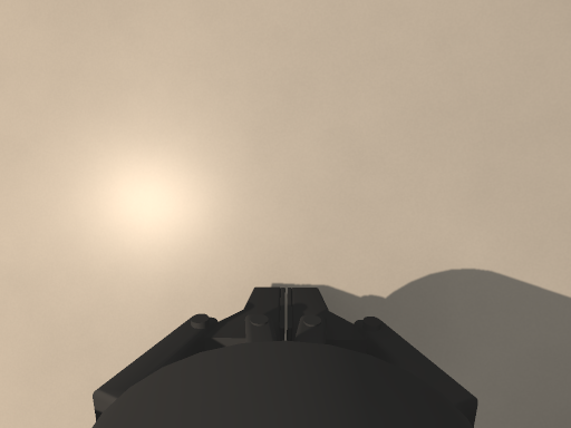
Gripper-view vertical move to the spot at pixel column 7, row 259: Up
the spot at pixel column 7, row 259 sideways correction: 0.104 meters to the left
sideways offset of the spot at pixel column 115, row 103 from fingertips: 0.060 meters to the left
